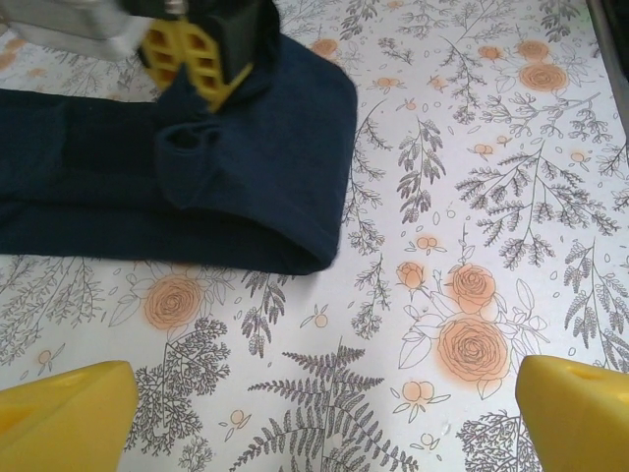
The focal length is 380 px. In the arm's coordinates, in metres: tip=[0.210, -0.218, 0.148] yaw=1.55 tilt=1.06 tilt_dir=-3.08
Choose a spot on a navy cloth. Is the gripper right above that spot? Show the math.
Navy cloth: pixel (167, 179)
Spot straight below the gripper: (360, 441)
Offset right in the image ≈ -0.083 m
Offset up in the image ≈ 0.109 m
Image right, in the arm's axes = (cos(yaw), sin(yaw)) = (cos(1.55), sin(1.55)) = (0.021, 1.000)
Image up, in the arm's axes = (-sin(yaw), cos(yaw)) = (-1.000, 0.021)
Move = offset right × image right + offset up × image up = -0.083 × (0.021, 1.000) + 0.109 × (-1.000, 0.021) = (-0.111, -0.081) m
New position = tip + move = (0.210, -0.218) + (-0.111, -0.081) = (0.099, -0.299) m
Length of the move = √((-0.111)² + (-0.081)²) = 0.137 m
Lined up (within 0.02 m)? 0.137 ≥ 0.02, so no
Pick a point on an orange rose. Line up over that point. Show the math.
Orange rose: pixel (473, 346)
Spot straight below the gripper: (360, 441)
Offset right in the image ≈ 0.069 m
Offset up in the image ≈ 0.047 m
Image right, in the arm's axes = (cos(yaw), sin(yaw)) = (cos(1.55), sin(1.55)) = (0.021, 1.000)
Image up, in the arm's axes = (-sin(yaw), cos(yaw)) = (-1.000, 0.021)
Move = offset right × image right + offset up × image up = 0.069 × (0.021, 1.000) + 0.047 × (-1.000, 0.021) = (-0.046, 0.070) m
New position = tip + move = (0.210, -0.218) + (-0.046, 0.070) = (0.164, -0.148) m
Length of the move = √((-0.046)² + 0.070²) = 0.084 m
Lined up to begin with (within 0.02 m)? 0.084 ≥ 0.02, so no
